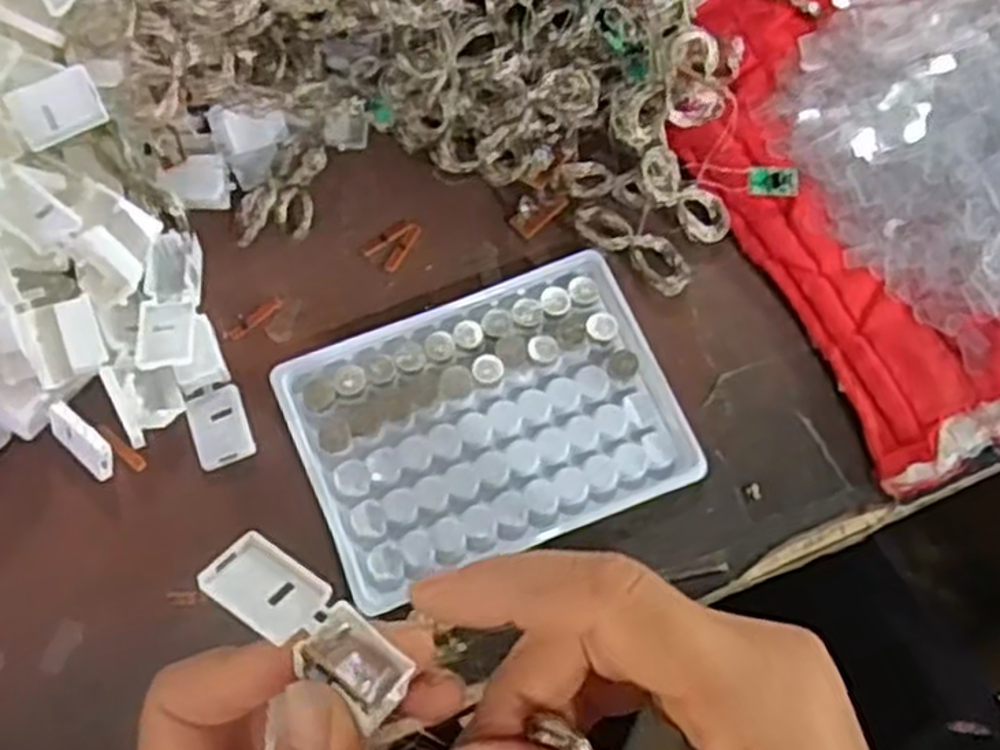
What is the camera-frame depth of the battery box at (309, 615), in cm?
23.3
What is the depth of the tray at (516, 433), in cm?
34.4
